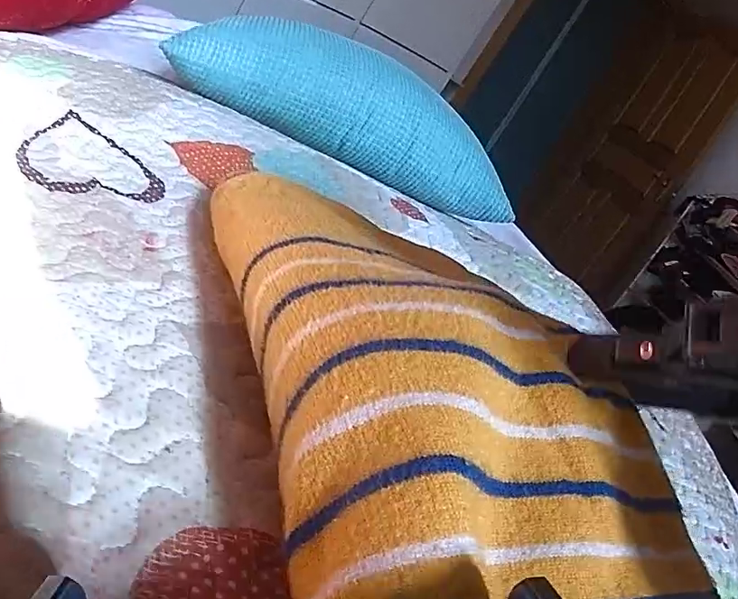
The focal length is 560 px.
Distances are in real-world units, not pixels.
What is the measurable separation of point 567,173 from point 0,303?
334.7 cm

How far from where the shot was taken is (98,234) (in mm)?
258

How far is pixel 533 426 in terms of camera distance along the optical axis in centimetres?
17.6

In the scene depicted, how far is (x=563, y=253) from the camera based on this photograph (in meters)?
2.962

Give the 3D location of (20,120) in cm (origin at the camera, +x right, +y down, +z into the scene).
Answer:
(-23.6, -14.2, 32.5)

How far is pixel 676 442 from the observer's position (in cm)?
49.4

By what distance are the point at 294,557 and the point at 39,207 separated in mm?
229

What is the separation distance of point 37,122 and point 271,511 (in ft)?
1.084

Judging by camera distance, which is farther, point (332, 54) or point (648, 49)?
point (648, 49)

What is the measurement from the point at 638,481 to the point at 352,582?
133 mm

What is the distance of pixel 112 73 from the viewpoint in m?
0.469

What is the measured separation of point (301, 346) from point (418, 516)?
0.070m

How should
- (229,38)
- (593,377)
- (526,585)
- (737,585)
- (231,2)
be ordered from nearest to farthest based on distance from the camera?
(526,585) → (593,377) → (737,585) → (229,38) → (231,2)

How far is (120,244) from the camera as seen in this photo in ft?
0.854

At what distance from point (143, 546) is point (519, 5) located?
310.5cm

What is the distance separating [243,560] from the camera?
0.147m

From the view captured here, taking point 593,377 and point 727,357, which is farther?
point 593,377

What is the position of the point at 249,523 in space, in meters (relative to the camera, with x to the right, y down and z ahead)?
(-0.037, 0.070, 0.161)

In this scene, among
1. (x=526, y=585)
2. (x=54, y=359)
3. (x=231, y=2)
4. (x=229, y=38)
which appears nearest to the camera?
(x=526, y=585)

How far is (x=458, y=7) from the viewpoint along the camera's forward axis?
2.000m

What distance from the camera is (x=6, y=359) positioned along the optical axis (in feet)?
0.525

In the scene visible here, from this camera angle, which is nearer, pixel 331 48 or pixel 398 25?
pixel 331 48

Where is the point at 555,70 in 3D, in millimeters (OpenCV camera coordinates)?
(1152, -1448, 3097)
